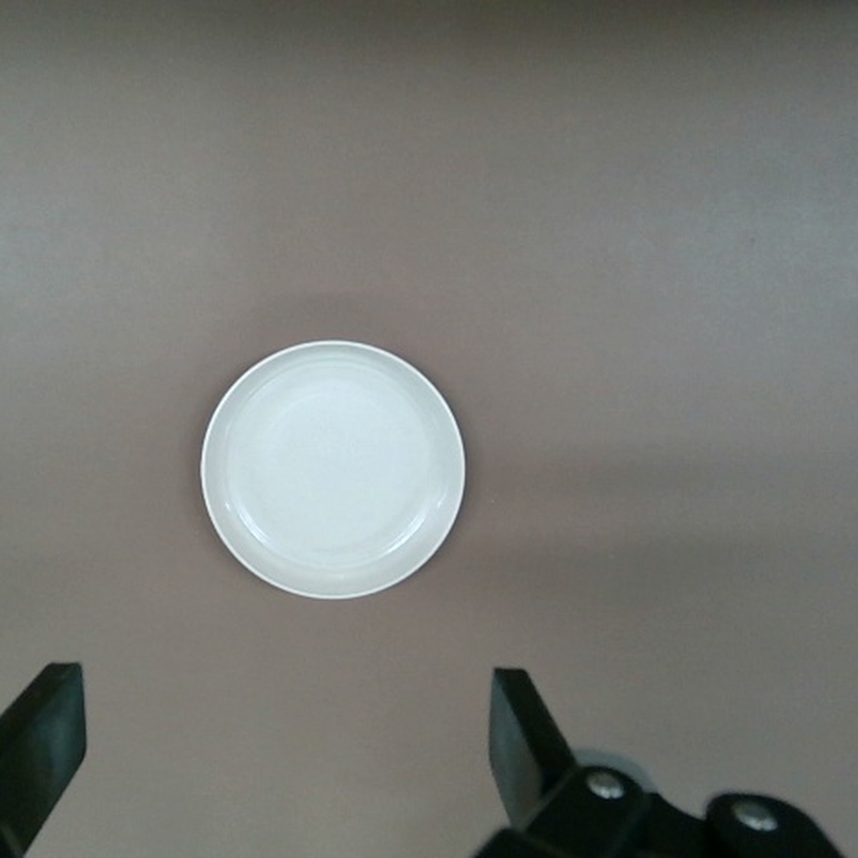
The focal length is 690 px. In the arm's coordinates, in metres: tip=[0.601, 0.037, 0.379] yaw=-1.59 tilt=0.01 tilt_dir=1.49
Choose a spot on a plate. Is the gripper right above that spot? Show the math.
Plate: at (331, 469)
Going straight down, the gripper lands at: (326, 453)
Offset right in the picture: about 0.003 m
Offset up in the picture: about -0.012 m
Picture right, in the arm's axes = (cos(yaw), sin(yaw)) = (cos(-1.59), sin(-1.59)) = (-0.019, -1.000)
Picture up, in the arm's axes = (-sin(yaw), cos(yaw)) = (1.000, -0.019)
Move = offset right * picture right + offset up * picture up = 0.003 * (-0.019, -1.000) + (-0.012) * (1.000, -0.019) = (-0.012, -0.003) m
New position = tip + move = (0.601, 0.037) + (-0.012, -0.003) = (0.589, 0.034) m
Distance to move = sqrt((-0.012)^2 + (-0.003)^2) = 0.012 m
Lined up (within 0.02 m)? 0.012 < 0.02, so yes
